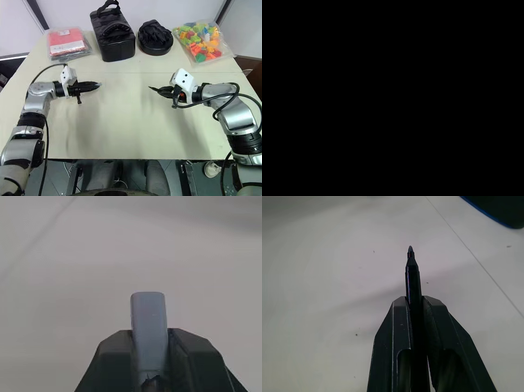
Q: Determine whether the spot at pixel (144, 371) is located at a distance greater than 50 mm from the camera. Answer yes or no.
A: Yes.
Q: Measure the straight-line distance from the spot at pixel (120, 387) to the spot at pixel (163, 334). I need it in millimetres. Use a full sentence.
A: Measured in 3D, the distance from the spot at pixel (120, 387) to the spot at pixel (163, 334) is 27 mm.
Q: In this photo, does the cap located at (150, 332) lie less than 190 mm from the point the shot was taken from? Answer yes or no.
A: Yes.
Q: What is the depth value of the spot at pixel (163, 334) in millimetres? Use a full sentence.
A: The camera sees the spot at pixel (163, 334) at a depth of 93 mm.
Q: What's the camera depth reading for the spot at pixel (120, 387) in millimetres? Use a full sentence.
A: The range from the camera to the spot at pixel (120, 387) is 69 mm.
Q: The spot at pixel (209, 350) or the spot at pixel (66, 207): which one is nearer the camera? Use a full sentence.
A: Measured from the camera, the closer of the spot at pixel (209, 350) and the spot at pixel (66, 207) is the spot at pixel (209, 350).
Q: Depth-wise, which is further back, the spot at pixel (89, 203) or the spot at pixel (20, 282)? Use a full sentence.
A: Between the spot at pixel (89, 203) and the spot at pixel (20, 282), the more distant from the lens is the spot at pixel (89, 203).
